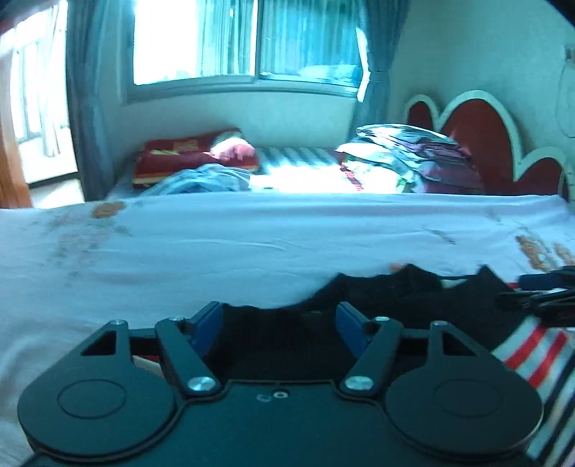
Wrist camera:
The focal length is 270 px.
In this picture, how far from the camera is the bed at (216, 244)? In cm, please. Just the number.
32.4

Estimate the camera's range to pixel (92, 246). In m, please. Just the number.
0.290

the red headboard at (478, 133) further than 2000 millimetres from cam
No

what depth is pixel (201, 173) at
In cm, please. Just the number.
77.5

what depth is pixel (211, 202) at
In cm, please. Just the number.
40.6

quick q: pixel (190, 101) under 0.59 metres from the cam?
No

